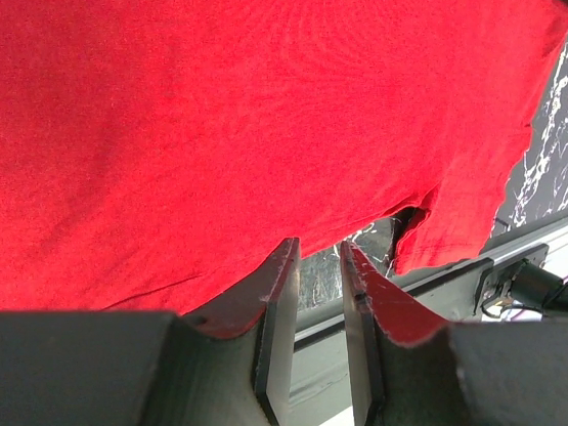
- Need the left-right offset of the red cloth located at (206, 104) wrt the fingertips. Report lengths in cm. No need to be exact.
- 7 cm to the left
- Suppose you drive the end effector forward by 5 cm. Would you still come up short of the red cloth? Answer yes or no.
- yes
